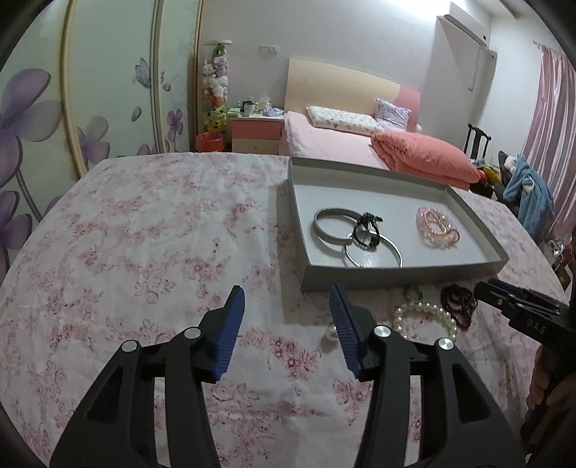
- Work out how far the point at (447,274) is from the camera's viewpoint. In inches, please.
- About 7.7in.
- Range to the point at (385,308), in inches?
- About 7.2in.
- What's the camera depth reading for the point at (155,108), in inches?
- About 43.1in.
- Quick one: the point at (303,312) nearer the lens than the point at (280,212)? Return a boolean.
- True
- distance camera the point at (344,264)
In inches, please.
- About 8.5in.
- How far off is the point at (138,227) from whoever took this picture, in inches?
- About 8.7in.
